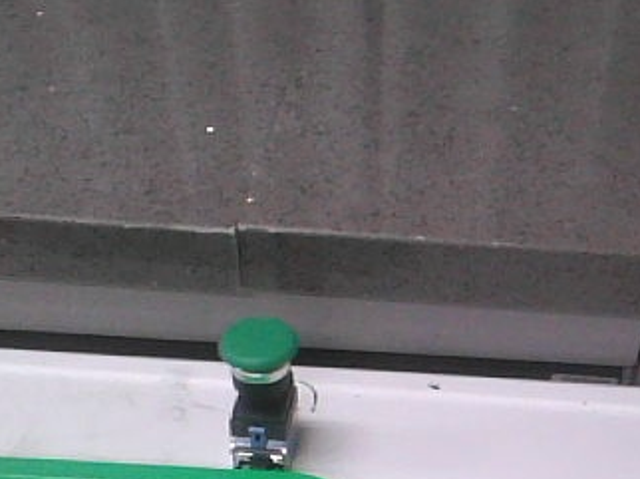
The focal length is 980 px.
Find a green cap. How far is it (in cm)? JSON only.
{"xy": [257, 346], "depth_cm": 46.8}
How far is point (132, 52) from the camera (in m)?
0.67
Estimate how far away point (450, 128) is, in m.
0.60
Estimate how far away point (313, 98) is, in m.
0.63
